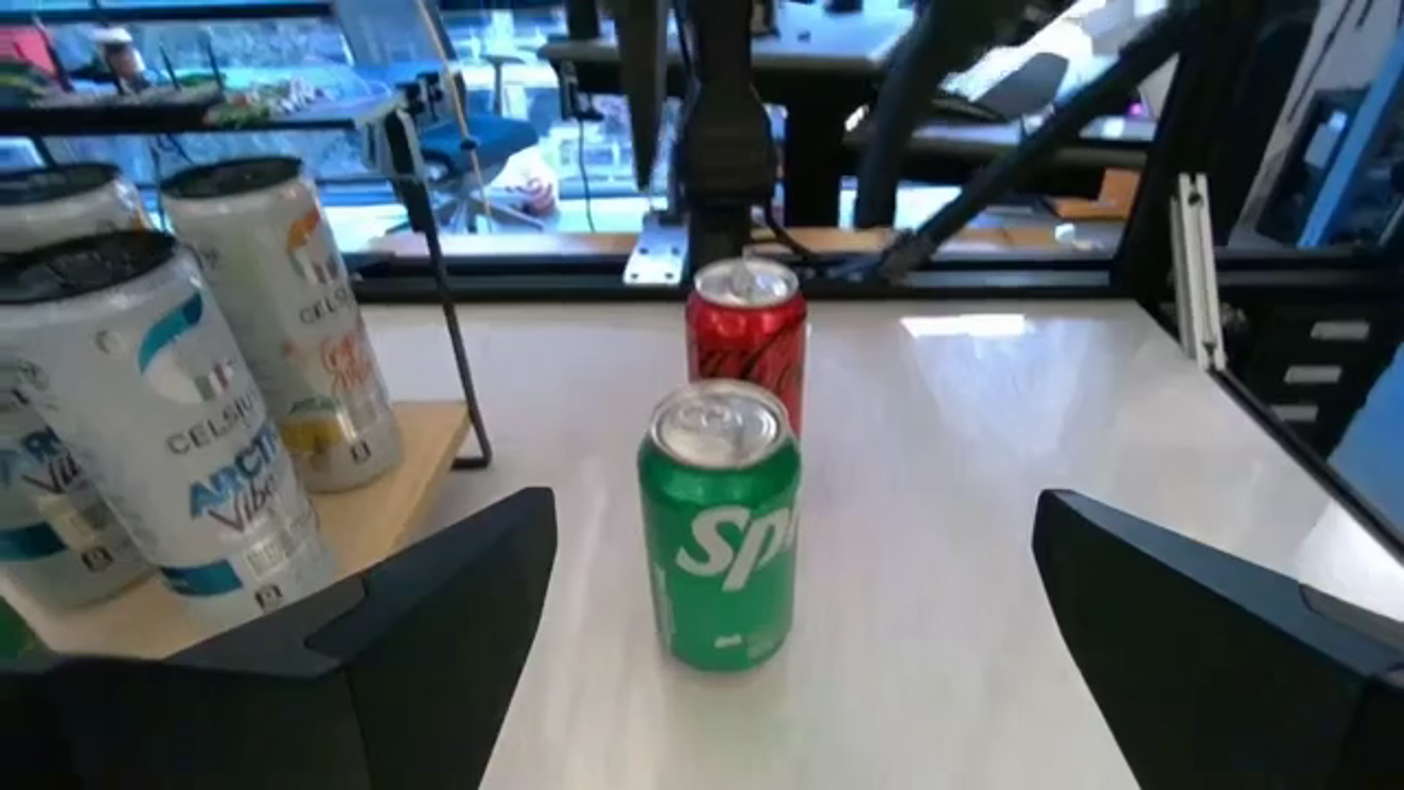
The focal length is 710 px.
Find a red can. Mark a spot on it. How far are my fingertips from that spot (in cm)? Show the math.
Where the fingertips would meet: at (774, 526), depth ≈ 11.0 cm
Red can: at (749, 310), depth ≈ 35.7 cm
Ahead = object depth − fingertip depth = 35.7 − 11.0 = 24.7 cm
Right of the fingertips ≈ 1.0 cm
Down from the fingertips ≈ -6.5 cm
Distance = √(ahead² + right² + down²) = √(24.7² + 1.0² + (-6.5)²) = 25.6 cm
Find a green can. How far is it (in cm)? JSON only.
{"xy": [718, 450], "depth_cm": 25.9}
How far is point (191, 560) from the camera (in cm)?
25.2
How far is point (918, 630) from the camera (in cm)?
34.0
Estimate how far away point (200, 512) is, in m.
0.244
